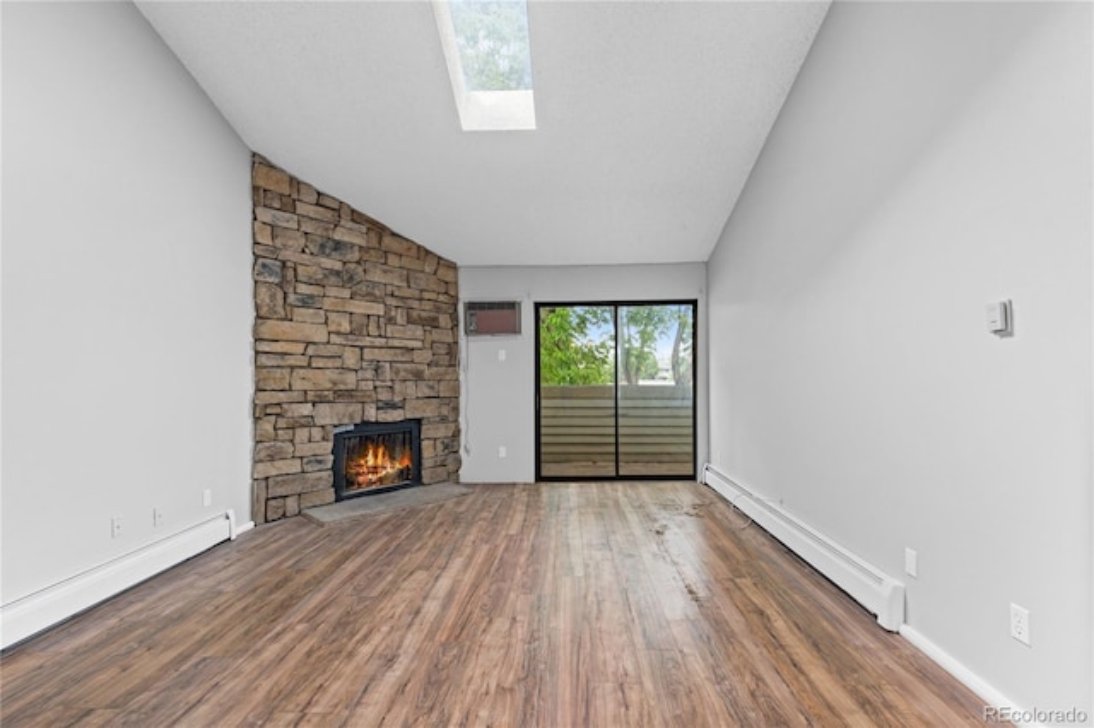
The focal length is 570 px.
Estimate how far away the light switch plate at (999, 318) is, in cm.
183.2
